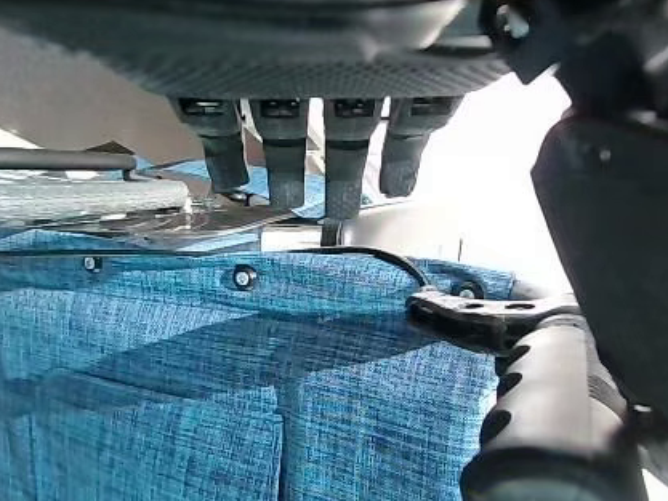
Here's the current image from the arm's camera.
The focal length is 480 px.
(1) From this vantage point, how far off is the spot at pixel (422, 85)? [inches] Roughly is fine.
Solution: Seen from the camera, the spot at pixel (422, 85) lies at a depth of 3 in.
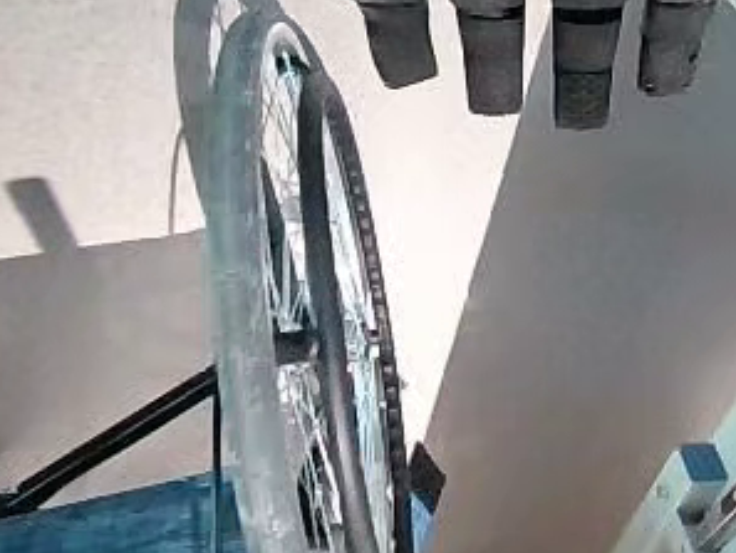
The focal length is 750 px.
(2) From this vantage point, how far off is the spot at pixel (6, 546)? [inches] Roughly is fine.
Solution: Seen from the camera, the spot at pixel (6, 546) lies at a depth of 24 in.
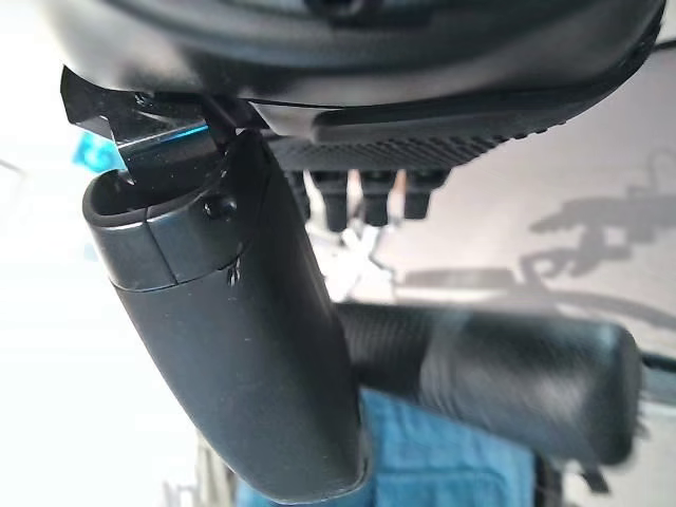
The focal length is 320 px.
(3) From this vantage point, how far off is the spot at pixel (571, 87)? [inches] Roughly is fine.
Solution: Seen from the camera, the spot at pixel (571, 87) lies at a depth of 2 in.
